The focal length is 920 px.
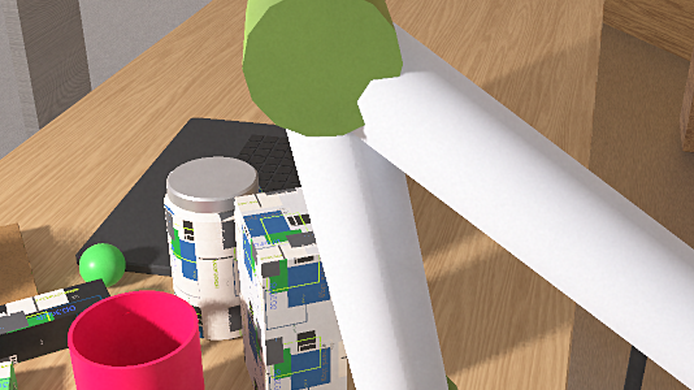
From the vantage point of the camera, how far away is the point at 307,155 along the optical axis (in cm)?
44.3

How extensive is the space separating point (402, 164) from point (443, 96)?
3.9cm

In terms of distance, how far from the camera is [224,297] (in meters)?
0.805

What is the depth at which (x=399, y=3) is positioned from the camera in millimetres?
1677

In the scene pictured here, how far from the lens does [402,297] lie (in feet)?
1.589

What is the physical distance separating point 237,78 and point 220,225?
62.9cm

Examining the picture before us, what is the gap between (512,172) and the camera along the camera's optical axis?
404mm

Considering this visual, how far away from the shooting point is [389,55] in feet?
1.315

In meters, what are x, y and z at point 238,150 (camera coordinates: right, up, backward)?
(-0.133, 0.055, -1.135)

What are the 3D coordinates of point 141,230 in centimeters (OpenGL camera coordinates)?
(-21.5, -3.7, -97.5)

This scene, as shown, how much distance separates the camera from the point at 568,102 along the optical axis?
1.293 meters

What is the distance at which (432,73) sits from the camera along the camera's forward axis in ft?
1.346
